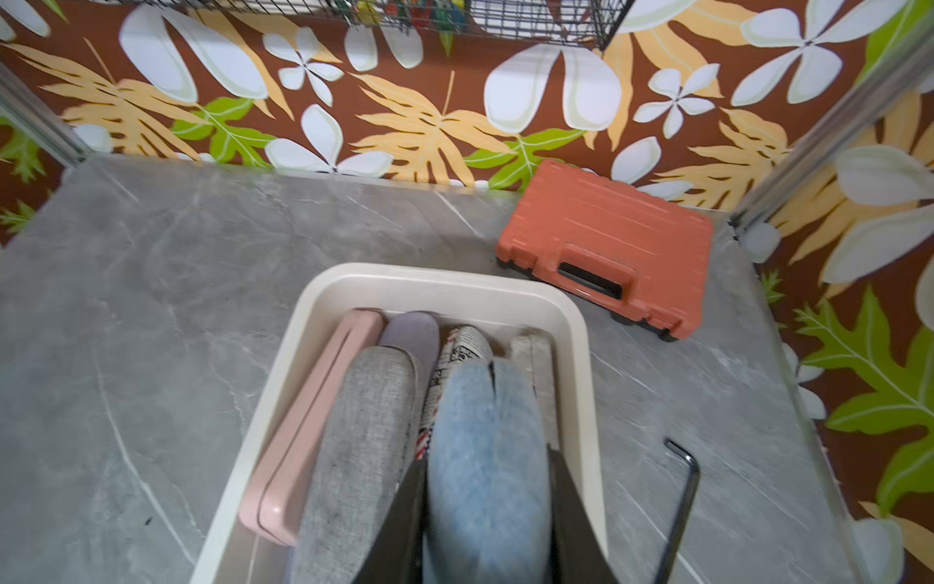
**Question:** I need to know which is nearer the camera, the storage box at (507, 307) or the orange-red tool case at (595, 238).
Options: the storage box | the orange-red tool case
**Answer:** the storage box

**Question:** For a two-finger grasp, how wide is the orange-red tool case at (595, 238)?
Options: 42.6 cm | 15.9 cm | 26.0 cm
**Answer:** 26.0 cm

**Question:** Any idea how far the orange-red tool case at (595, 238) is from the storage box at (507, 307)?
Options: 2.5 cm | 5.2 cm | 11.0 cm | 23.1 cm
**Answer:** 23.1 cm

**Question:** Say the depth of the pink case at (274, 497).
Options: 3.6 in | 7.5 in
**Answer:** 7.5 in

